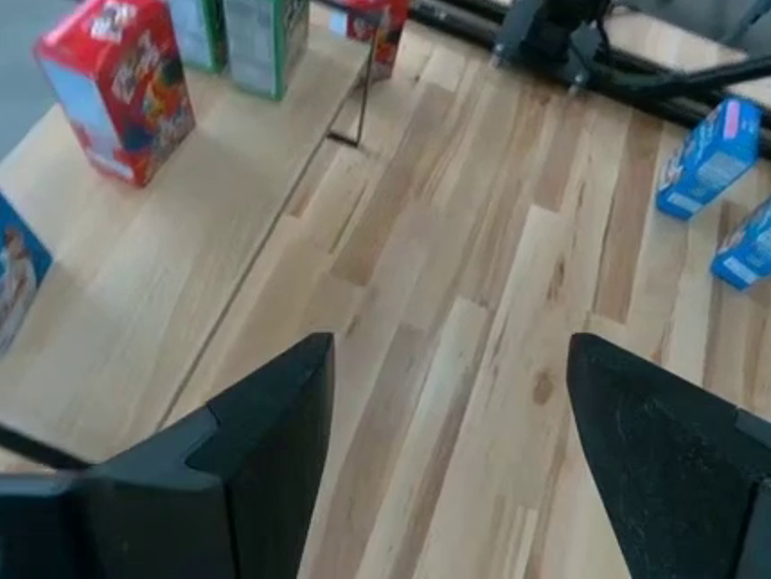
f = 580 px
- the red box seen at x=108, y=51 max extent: 118 mm
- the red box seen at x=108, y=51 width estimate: 80 mm
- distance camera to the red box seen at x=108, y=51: 330 mm
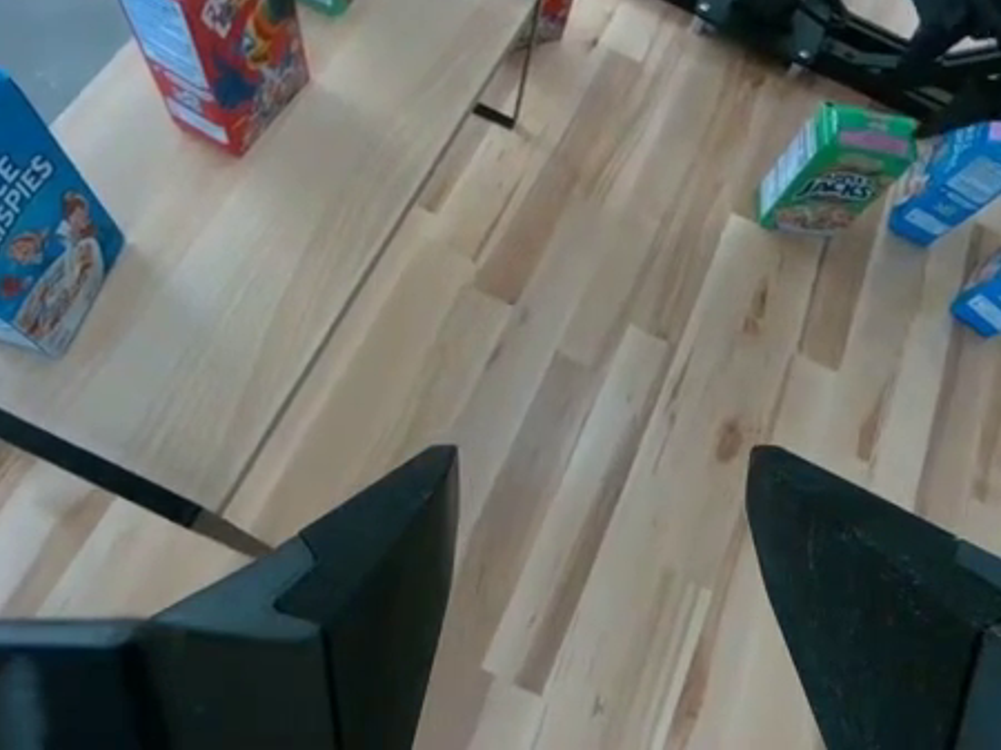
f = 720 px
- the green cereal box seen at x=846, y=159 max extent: 128 mm
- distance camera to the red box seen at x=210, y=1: 322 mm
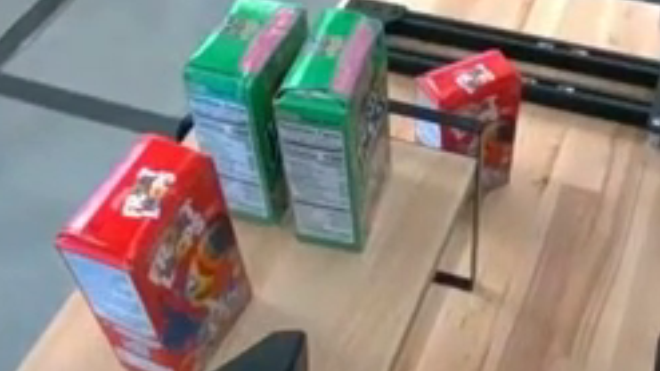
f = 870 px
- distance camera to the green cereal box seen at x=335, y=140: 453 mm
